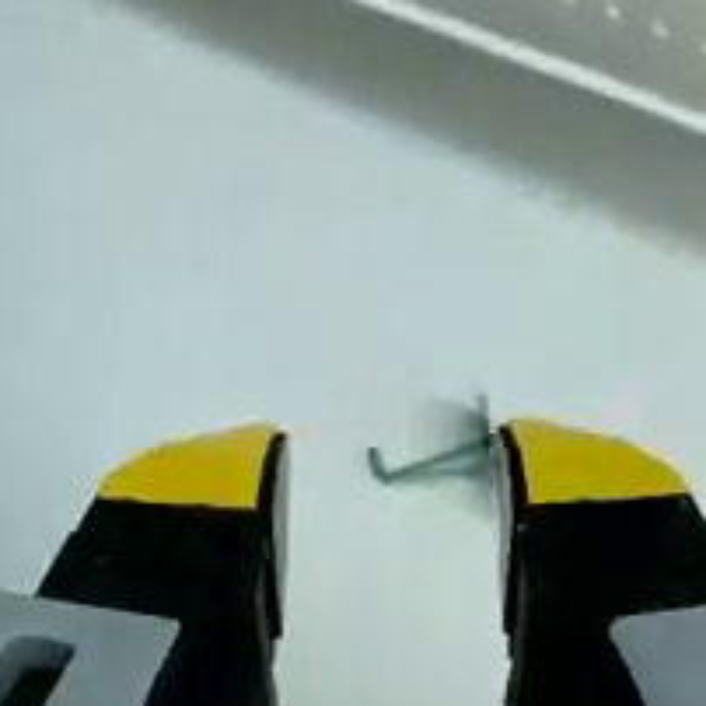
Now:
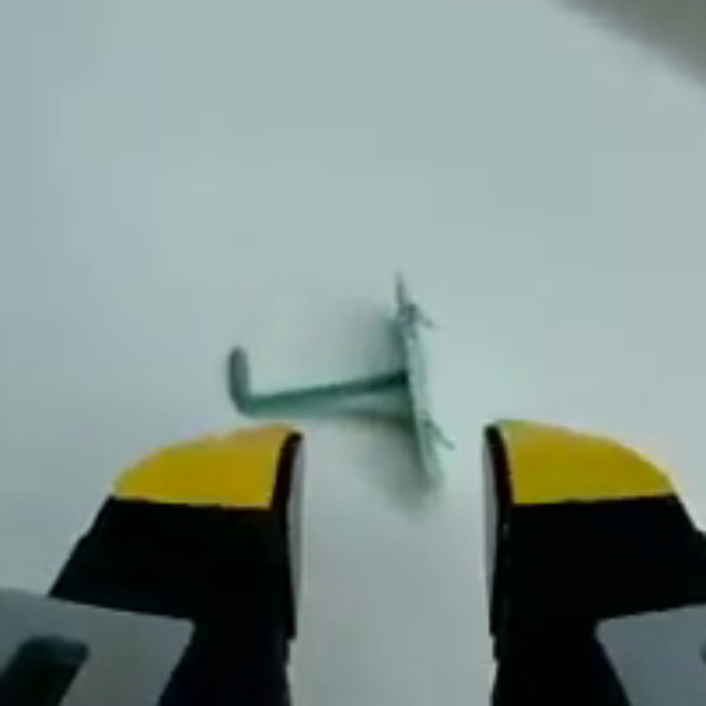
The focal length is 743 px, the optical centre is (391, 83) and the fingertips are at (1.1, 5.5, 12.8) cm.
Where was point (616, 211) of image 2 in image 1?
[589, 320]
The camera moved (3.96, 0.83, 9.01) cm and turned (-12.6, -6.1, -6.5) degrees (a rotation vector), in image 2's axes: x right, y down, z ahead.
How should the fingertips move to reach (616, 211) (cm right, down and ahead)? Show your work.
In image 1: (589, 320)
Lens distortion: too large to triangulate
Estimated depth ≈ 18.6 cm
Right of the camera ≈ 5.9 cm
Down from the camera ≈ 3.3 cm
Offset = (right, down, depth) - fingertips = (5.9, 3.3, 18.6) - (1.1, 5.5, 12.8) = (4.8, -2.2, 5.8) cm
Between the fingers? no
